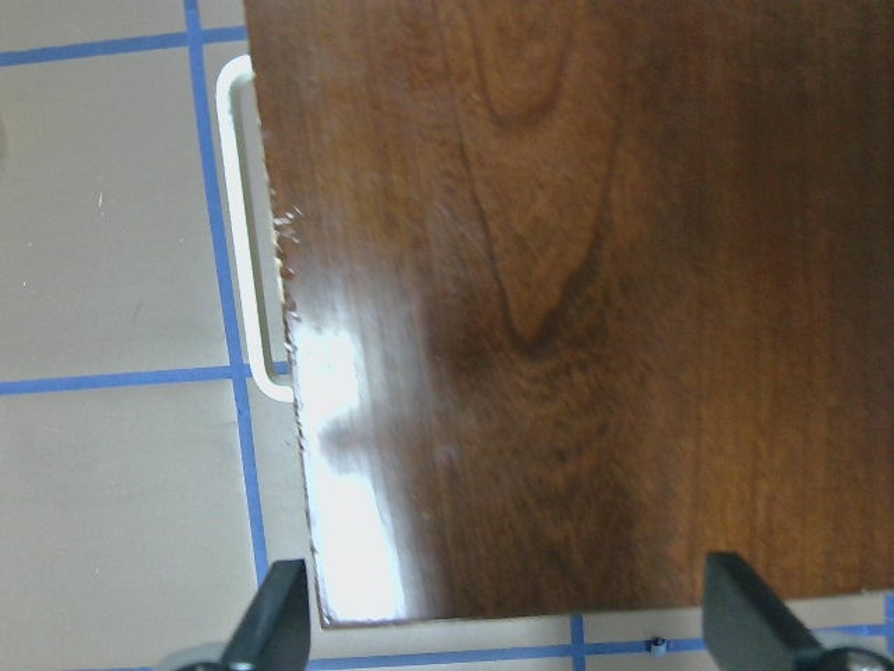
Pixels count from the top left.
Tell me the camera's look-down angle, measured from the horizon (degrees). 82°
